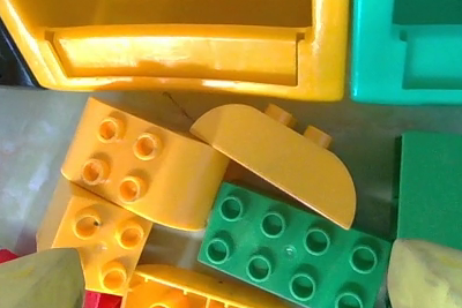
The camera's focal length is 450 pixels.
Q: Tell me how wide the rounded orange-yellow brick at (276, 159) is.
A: 19 millimeters.
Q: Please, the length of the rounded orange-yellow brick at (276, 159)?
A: 56 millimeters.
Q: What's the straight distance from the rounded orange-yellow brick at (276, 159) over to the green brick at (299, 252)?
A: 35 millimeters.
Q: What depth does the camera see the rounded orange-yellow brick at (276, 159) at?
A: 152 millimeters.
